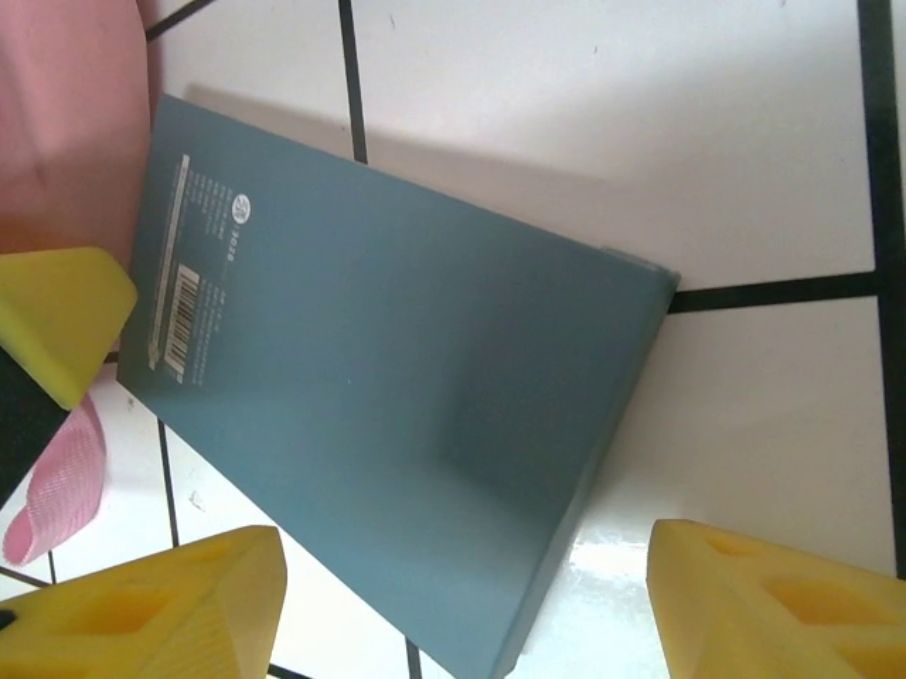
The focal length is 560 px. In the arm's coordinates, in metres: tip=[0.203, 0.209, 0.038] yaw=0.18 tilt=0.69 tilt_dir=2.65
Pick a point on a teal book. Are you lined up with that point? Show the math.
Teal book: pixel (384, 381)
Spot straight below the gripper: (508, 522)
Offset right in the image: about -0.029 m
Offset up in the image: about 0.026 m
Image right, in the arm's axes = (cos(yaw), sin(yaw)) = (cos(0.18), sin(0.18)) = (0.984, 0.179)
Image up, in the arm's axes = (-sin(yaw), cos(yaw)) = (-0.179, 0.984)
Move = offset right * image right + offset up * image up = -0.029 * (0.984, 0.179) + 0.026 * (-0.179, 0.984) = (-0.033, 0.020) m
Goal = tip + move = (0.203, 0.209) + (-0.033, 0.020) = (0.170, 0.229) m
Distance to move = sqrt((-0.033)^2 + 0.020^2) = 0.039 m
Lined up (within 0.02 m)? 0.039 >= 0.02, so no
